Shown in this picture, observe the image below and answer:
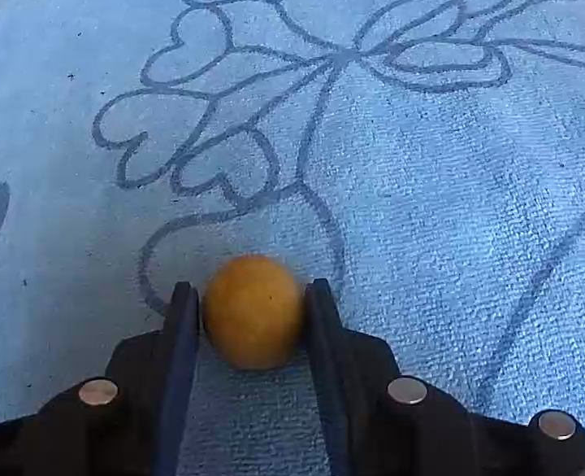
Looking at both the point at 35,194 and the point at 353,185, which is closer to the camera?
the point at 353,185

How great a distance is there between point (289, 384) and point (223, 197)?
6.4 cm

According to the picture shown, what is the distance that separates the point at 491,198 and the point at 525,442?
8.2 cm

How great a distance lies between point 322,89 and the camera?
17.3cm

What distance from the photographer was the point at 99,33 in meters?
0.221

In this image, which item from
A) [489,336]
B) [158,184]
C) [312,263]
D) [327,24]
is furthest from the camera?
[327,24]

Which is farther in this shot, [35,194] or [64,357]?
[35,194]

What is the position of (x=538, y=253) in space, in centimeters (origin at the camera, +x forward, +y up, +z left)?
(12.6, -0.6, -6.8)

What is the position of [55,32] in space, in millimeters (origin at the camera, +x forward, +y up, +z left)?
(231, 108, 127)

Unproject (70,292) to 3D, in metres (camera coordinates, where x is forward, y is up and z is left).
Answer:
(0.147, -0.019, 0.070)

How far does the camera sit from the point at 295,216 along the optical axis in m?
0.148

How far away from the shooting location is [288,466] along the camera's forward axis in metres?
0.111

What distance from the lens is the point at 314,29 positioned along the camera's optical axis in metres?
0.191

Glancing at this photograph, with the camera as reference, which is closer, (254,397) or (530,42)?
(254,397)

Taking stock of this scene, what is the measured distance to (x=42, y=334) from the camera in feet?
0.460

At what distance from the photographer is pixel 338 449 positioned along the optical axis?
0.261ft

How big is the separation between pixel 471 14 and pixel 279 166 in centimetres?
10.6

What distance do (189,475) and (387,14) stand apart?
0.181m

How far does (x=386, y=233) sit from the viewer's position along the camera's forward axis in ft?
0.460

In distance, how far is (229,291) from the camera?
117 millimetres

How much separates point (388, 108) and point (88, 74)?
135mm

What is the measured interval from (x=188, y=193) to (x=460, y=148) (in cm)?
8.8

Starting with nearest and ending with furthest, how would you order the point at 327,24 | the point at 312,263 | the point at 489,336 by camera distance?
the point at 489,336, the point at 312,263, the point at 327,24
